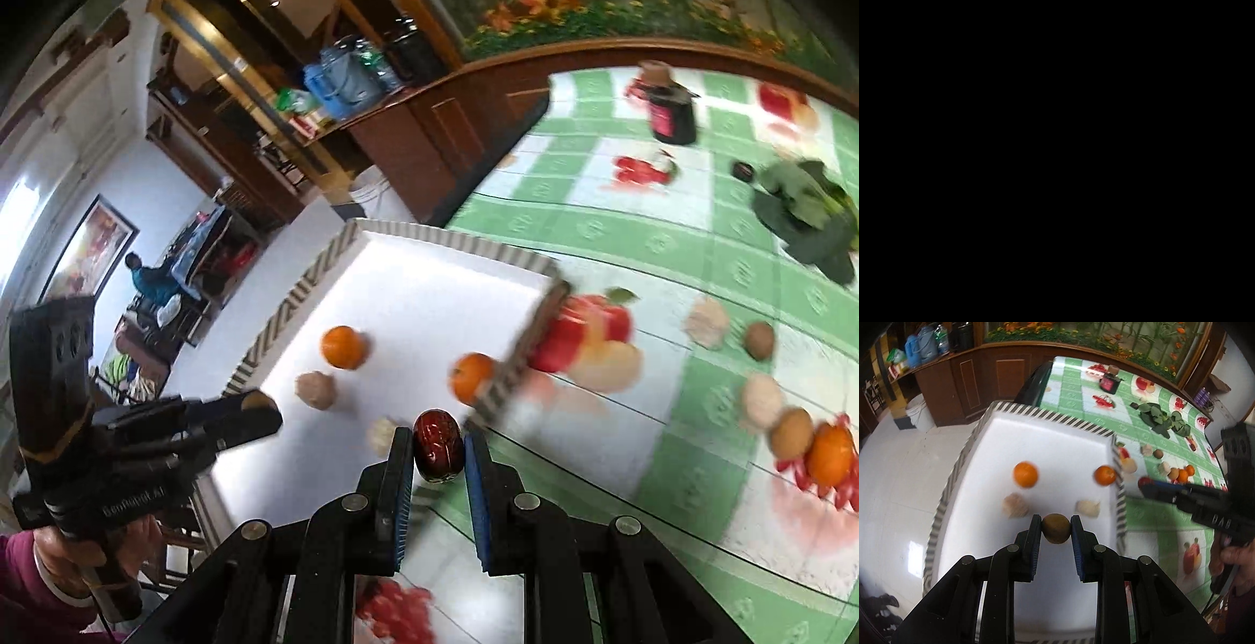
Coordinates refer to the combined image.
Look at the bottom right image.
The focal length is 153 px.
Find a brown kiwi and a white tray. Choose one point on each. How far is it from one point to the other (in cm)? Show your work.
Brown kiwi: pixel (1056, 529), depth ≈ 10.9 cm
White tray: pixel (1047, 438), depth ≈ 25.3 cm
Gap across the image ≈ 11.2 cm
Depth gap = 25.3 − 10.9 = 14.4 cm
Straight-line distance = √(gap across the image² + depth gap²) = √(11.2² + 14.4²) = 18.2 cm
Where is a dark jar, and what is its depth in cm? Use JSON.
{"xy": [1109, 383], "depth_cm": 36.6}
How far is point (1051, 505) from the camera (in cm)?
20.3
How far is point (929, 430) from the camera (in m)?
1.162
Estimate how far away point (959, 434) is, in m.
1.172
